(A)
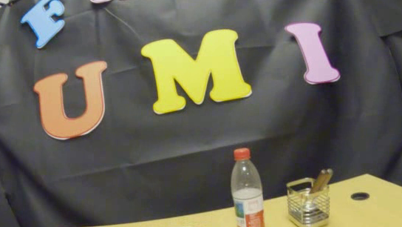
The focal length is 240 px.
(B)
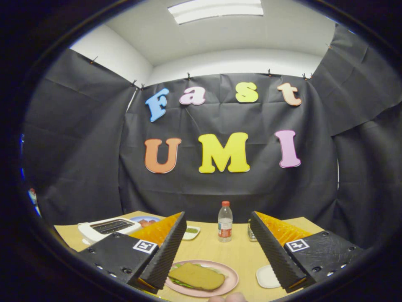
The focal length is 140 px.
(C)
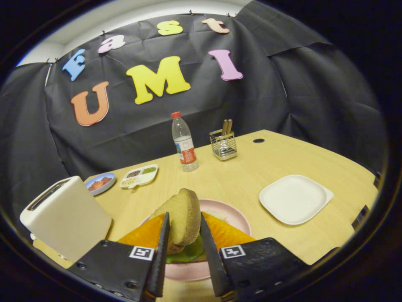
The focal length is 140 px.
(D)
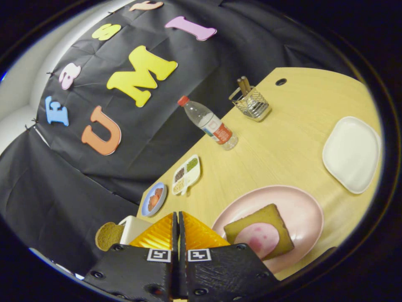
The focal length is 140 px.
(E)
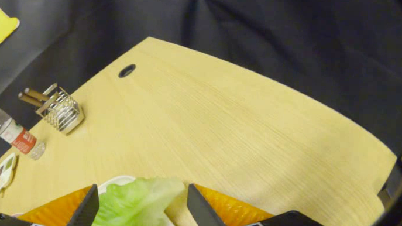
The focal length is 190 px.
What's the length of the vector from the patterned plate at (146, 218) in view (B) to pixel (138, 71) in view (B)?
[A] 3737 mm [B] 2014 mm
B
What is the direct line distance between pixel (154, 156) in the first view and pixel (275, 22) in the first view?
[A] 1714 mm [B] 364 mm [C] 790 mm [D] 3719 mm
C
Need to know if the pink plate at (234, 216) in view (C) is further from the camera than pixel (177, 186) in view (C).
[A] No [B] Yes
A
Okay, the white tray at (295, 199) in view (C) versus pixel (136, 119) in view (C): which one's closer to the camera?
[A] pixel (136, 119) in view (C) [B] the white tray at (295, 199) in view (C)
B
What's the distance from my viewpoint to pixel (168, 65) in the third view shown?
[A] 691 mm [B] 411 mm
A
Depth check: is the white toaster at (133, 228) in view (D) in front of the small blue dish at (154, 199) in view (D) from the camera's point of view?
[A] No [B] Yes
B
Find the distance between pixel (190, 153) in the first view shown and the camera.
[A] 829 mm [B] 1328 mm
A
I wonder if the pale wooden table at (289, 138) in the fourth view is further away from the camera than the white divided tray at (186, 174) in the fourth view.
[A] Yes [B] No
B
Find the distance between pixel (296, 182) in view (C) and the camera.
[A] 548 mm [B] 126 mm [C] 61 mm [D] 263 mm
D
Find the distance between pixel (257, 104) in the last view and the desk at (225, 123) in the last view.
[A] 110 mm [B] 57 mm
B
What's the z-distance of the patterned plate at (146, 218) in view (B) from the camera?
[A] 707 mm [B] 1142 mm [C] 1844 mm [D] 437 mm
A
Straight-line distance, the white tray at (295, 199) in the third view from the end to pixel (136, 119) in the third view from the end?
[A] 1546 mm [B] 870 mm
B
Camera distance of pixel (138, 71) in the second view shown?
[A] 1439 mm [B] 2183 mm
A
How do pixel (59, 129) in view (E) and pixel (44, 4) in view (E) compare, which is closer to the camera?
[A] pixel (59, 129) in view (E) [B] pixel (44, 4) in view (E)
A
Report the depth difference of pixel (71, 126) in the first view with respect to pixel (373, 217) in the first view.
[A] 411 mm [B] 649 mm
A
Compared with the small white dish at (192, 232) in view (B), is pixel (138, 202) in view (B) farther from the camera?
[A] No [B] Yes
B
